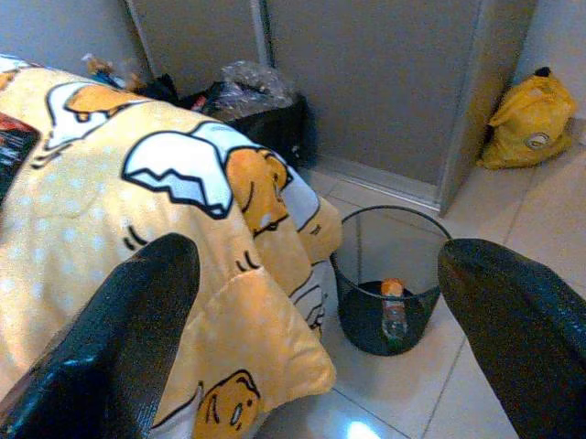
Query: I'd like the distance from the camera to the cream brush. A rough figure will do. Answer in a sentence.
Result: I can't see the cream brush here.
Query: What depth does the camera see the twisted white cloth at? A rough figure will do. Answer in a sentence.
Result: This image doesn't seem to have a twisted white cloth in it.
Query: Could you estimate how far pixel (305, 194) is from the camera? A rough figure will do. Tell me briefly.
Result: Close to 578 mm.
